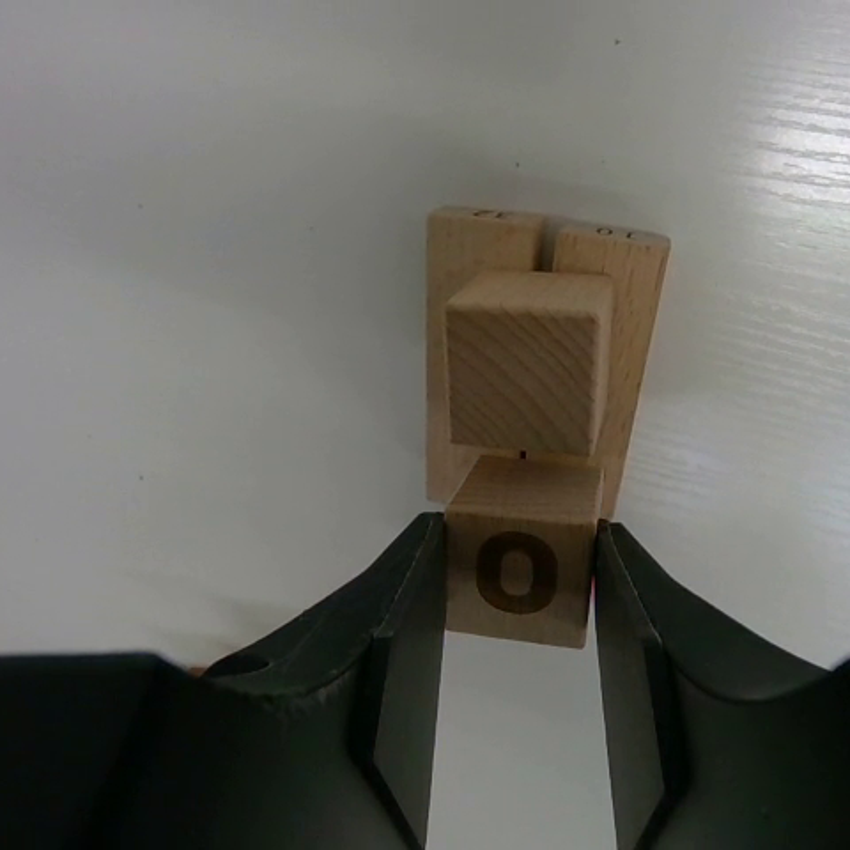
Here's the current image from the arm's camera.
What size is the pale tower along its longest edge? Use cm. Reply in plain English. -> My estimate is 9.2 cm.
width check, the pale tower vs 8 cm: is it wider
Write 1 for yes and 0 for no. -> 0
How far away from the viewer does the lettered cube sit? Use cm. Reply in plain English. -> The depth is 13.6 cm.
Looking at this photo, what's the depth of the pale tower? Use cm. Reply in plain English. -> 13.0 cm, roughly.
